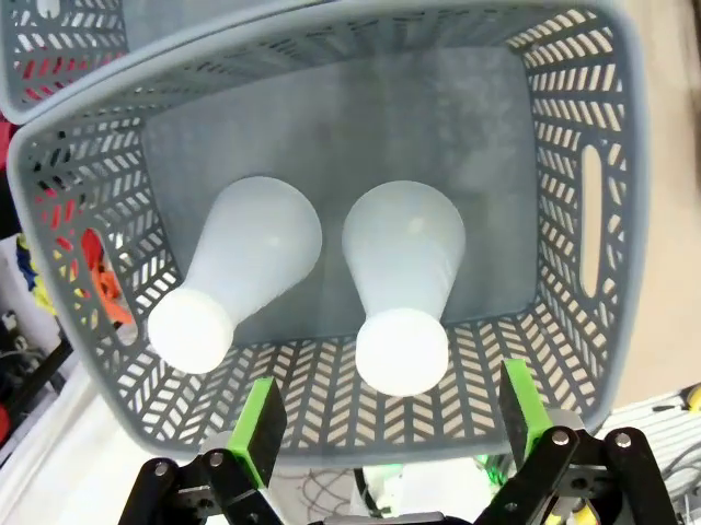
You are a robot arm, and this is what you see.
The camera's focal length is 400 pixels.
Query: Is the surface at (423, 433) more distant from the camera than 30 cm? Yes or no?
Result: no
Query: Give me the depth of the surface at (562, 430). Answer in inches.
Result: ~3.8 in
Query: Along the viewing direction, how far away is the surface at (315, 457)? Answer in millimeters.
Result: ~211 mm
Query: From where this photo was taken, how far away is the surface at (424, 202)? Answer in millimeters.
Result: ~244 mm
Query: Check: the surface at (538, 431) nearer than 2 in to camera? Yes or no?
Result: no
